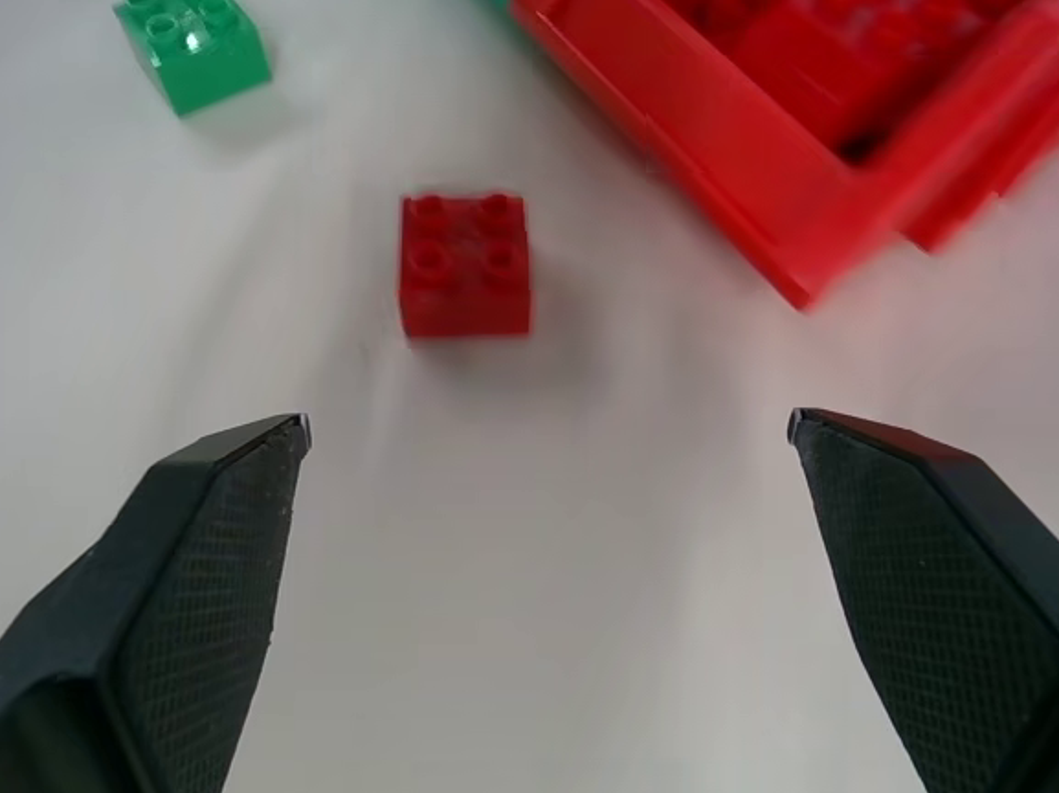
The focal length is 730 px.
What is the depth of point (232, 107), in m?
0.221
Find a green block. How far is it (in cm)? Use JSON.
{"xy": [195, 43], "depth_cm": 20.5}
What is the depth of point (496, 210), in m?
0.178
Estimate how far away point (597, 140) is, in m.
0.216
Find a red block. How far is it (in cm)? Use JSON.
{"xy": [465, 276], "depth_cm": 16.9}
